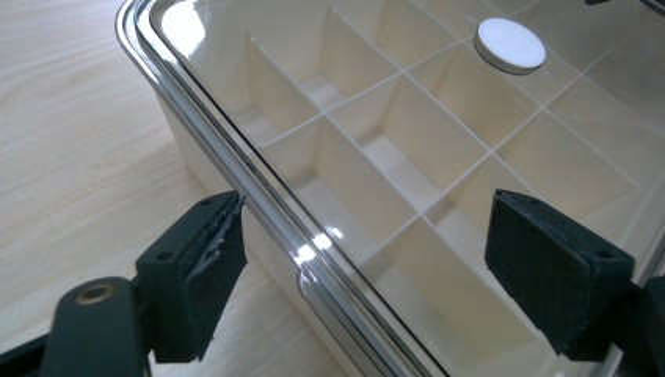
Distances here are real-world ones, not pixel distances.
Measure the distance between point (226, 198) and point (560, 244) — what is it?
77 mm

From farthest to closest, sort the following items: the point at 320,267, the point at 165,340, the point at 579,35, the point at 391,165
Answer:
the point at 579,35, the point at 391,165, the point at 320,267, the point at 165,340

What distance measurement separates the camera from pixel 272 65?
17.2cm

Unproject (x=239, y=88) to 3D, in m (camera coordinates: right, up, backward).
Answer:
(-0.054, 0.058, -0.196)

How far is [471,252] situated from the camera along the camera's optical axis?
195 mm

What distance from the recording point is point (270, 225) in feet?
0.31

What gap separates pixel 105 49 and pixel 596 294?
27.1 cm

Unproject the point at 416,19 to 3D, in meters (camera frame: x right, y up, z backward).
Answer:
(0.057, 0.115, -0.231)

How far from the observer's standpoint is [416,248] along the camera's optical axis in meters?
0.16

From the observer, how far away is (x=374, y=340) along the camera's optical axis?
0.08 metres

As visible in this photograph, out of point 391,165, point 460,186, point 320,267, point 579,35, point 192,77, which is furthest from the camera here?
point 579,35

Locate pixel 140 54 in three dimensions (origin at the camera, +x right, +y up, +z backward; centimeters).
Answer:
(-6.6, 4.6, -11.5)

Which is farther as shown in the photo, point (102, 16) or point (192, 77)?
point (102, 16)

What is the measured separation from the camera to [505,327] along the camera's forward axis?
0.14 m

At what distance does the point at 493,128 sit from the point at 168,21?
19.2 cm

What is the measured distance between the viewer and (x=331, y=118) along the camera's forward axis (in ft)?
0.52

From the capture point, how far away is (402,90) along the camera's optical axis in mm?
192

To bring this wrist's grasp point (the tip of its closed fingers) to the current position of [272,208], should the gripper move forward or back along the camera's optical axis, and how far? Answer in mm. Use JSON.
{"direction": "back", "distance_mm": 19}

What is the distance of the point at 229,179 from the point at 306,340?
94 mm

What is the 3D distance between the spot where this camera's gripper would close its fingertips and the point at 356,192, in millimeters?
59

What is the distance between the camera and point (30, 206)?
16.2cm

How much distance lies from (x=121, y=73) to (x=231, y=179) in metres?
0.17

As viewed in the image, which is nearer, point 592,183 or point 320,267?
point 320,267

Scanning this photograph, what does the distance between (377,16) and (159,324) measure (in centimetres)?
23.7

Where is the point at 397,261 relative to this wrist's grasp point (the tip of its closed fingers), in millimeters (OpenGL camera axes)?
(24, -30, -61)

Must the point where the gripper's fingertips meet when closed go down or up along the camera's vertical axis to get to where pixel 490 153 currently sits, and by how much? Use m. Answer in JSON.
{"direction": "up", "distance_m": 0.025}

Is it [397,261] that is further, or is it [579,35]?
[579,35]
